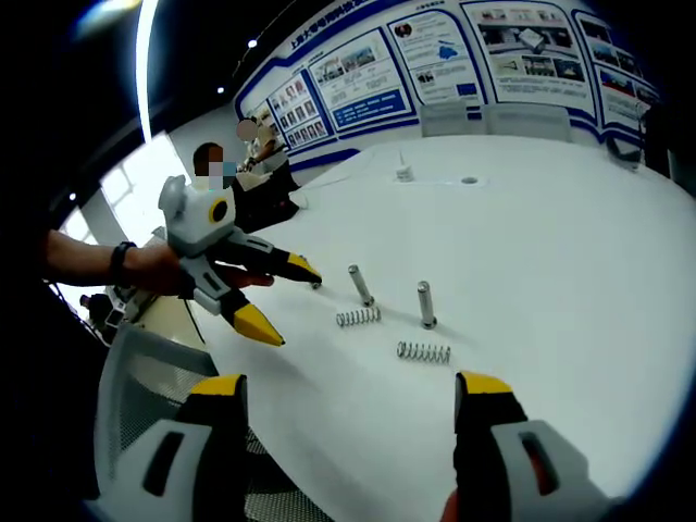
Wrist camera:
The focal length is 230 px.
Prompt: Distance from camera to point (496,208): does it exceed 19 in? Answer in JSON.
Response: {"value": false}

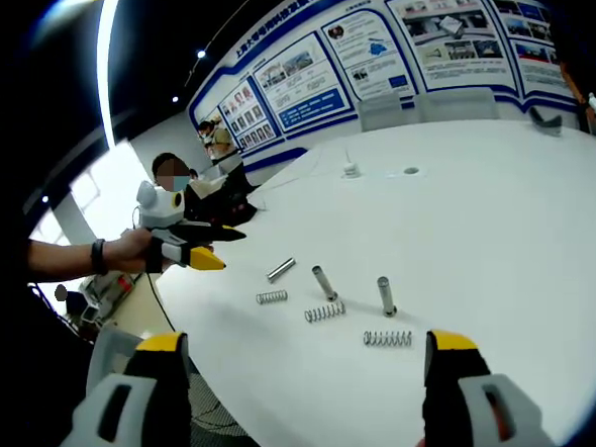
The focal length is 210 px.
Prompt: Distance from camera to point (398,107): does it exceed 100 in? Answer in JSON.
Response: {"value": false}

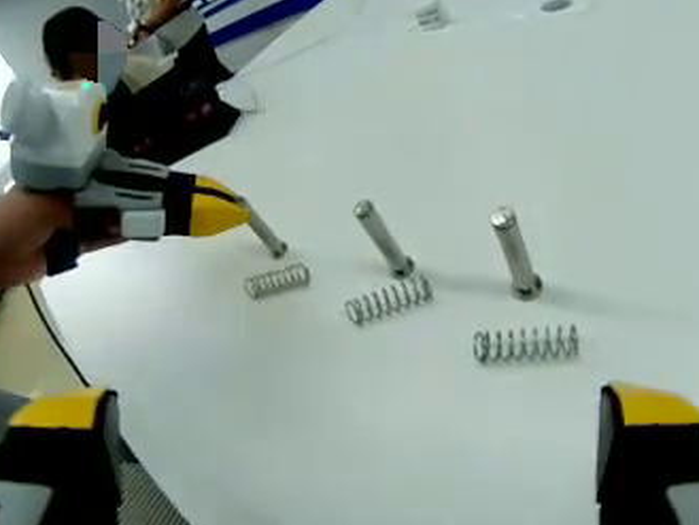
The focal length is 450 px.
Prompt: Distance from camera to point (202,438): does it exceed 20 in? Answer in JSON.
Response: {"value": false}

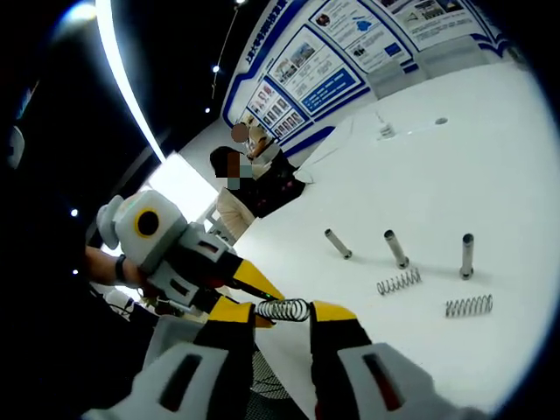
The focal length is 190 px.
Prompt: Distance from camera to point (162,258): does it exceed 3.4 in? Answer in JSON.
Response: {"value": true}

